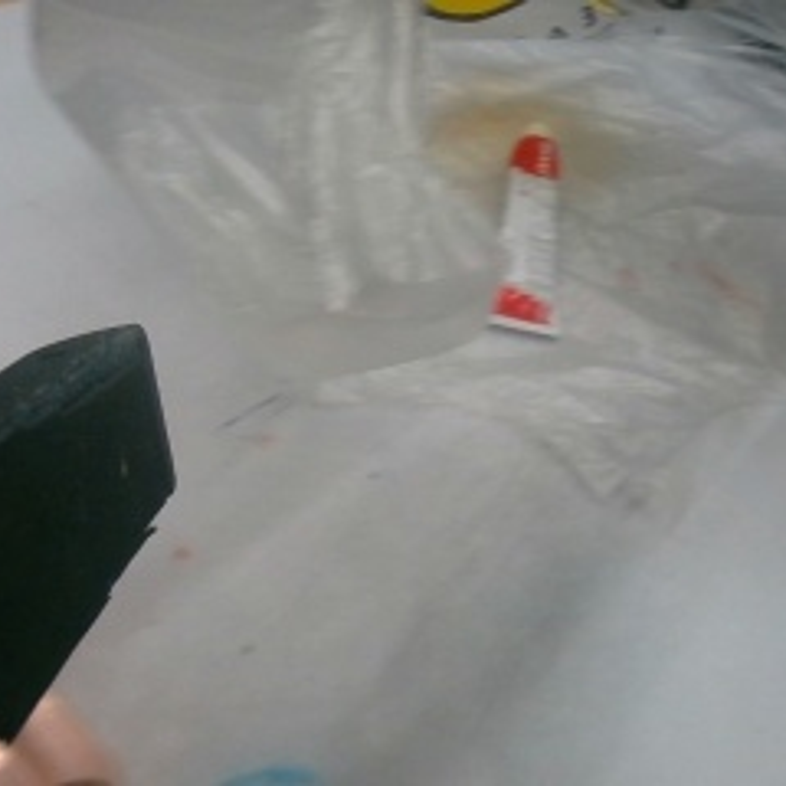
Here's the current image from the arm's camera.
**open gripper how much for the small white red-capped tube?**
2.3 cm

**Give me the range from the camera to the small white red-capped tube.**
28.3 cm

